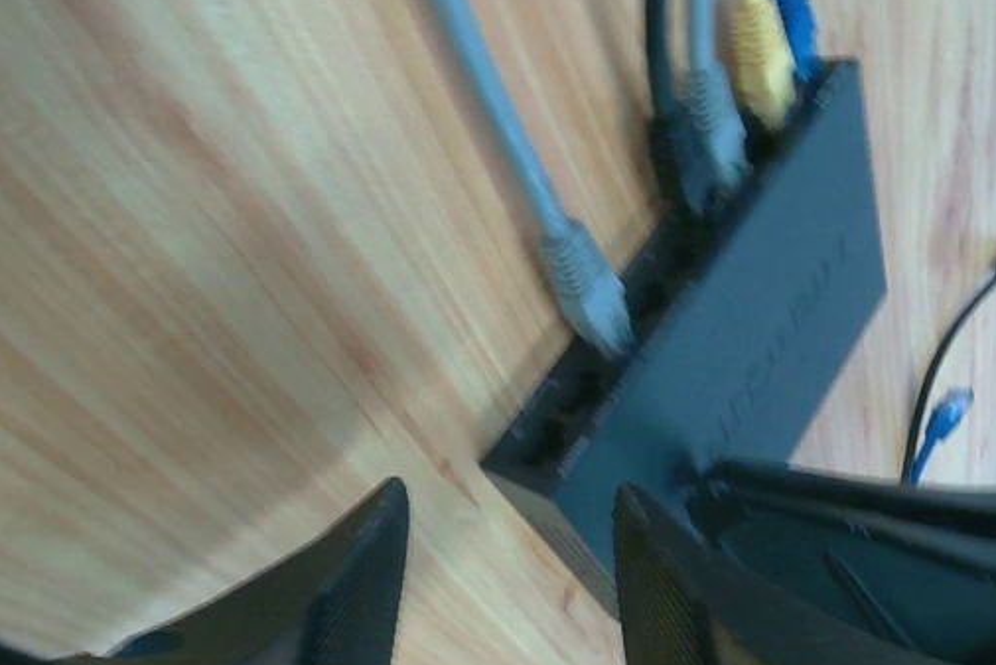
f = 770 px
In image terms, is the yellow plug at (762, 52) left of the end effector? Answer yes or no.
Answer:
No
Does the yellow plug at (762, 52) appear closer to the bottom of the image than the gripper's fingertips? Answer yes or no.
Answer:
No
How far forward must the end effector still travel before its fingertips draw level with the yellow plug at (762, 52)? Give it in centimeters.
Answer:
11.9 cm
